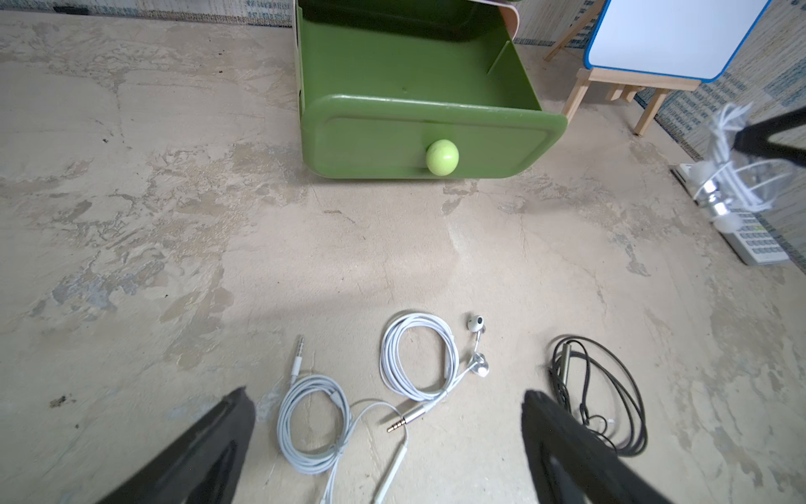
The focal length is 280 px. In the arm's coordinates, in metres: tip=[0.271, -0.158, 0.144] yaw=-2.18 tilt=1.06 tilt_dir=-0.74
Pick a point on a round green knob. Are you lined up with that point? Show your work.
Round green knob: at (443, 153)
Spot straight below the gripper: (350, 423)
Gap right in the picture ≈ 0.043 m
Gap up in the picture ≈ 0.147 m
Picture right, in the arm's axes = (cos(yaw), sin(yaw)) = (cos(-2.18), sin(-2.18)) = (-0.572, -0.820)
Picture up, in the arm's axes = (-sin(yaw), cos(yaw)) = (0.820, -0.572)
Move = gap right * picture right + gap up * picture up = 0.043 * (-0.572, -0.820) + 0.147 * (0.820, -0.572) = (0.096, -0.119) m
New position = tip + move = (0.271, -0.158) + (0.096, -0.119) = (0.367, -0.277) m
Length of the move = sqrt(0.096^2 + (-0.119)^2) = 0.153 m
Lined up (within 0.02 m)? 0.153 >= 0.02, so no
